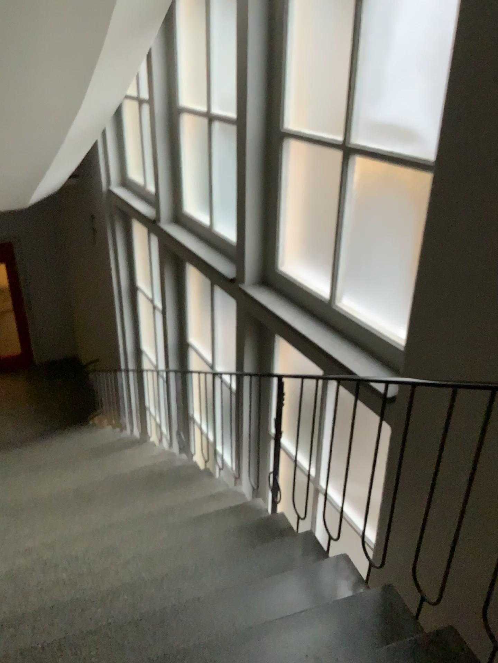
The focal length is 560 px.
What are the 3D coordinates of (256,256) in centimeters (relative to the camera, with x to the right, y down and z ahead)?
(6, -44, 359)

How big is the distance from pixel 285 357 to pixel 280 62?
1.70 metres

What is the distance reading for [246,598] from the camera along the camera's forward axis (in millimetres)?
2115

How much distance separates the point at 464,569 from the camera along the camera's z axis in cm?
218

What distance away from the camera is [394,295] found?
2648 mm

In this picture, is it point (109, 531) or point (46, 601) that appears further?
point (109, 531)

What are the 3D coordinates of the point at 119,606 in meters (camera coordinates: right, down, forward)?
(-0.51, 1.12, 2.20)

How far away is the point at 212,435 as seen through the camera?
4.11 meters

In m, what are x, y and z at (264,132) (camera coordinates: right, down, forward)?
(0.10, -1.14, 3.29)

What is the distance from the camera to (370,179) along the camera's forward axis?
8.62 ft

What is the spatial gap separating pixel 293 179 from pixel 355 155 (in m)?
0.85

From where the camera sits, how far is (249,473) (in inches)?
137

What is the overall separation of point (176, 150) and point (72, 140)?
2.85 ft

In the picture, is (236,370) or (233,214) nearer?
(236,370)

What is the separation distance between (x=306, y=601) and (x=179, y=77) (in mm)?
4004

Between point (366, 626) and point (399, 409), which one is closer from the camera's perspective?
point (366, 626)

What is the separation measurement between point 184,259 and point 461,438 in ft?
9.97

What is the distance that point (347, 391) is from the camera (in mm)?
2328

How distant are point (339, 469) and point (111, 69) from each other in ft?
9.81

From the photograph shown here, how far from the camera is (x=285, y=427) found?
115 inches

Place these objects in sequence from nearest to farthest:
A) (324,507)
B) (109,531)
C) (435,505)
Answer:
(435,505)
(324,507)
(109,531)

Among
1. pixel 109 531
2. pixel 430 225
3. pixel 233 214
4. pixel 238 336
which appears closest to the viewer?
pixel 430 225

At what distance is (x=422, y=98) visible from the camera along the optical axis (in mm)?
2238
